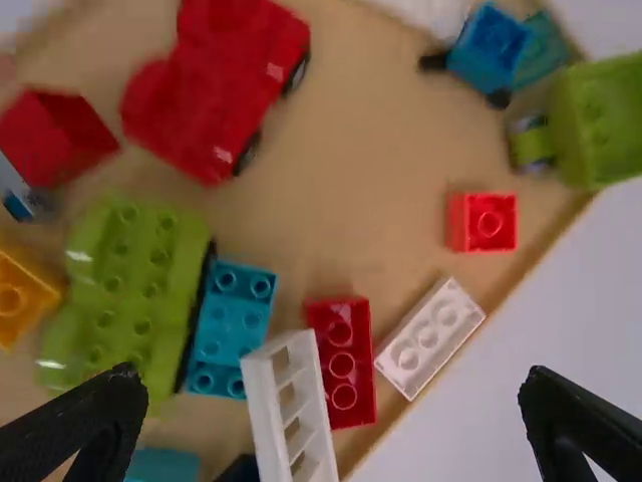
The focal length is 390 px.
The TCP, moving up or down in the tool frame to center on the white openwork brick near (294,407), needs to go 7 cm down.
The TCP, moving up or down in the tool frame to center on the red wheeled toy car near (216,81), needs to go 6 cm up.
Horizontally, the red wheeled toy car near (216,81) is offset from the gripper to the left.
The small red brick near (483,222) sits 16 cm from the gripper's fingertips.
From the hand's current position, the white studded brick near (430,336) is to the right.
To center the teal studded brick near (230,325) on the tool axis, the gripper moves 5 cm to the left and 5 cm down.
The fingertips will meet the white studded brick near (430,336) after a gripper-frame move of 6 cm to the right, 7 cm down and 10 cm forward.
